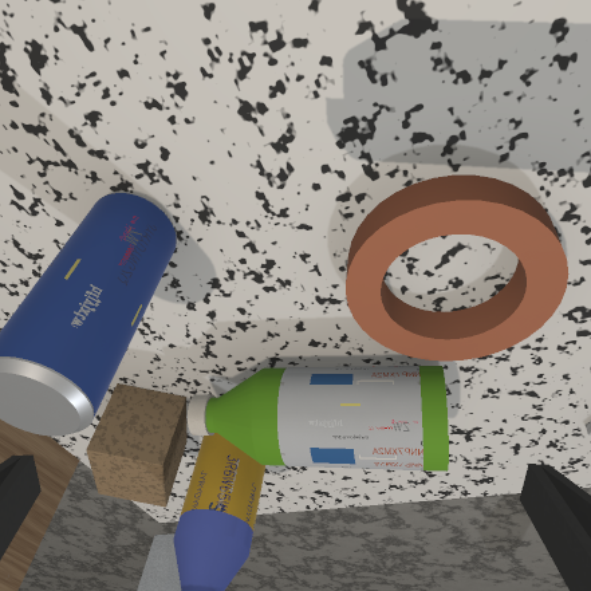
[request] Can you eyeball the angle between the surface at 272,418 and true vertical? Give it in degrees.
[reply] 39 deg
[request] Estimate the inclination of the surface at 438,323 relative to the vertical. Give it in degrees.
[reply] 0 deg
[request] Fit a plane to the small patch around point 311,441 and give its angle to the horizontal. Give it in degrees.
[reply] 26 deg
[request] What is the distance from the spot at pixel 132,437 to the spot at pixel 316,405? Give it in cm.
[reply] 16 centimeters
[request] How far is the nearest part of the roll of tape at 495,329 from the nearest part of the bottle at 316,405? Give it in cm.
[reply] 1 centimeter
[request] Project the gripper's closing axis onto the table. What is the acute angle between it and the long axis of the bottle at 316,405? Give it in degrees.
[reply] 12 deg
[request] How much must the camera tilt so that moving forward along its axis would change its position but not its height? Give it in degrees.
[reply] 47 deg
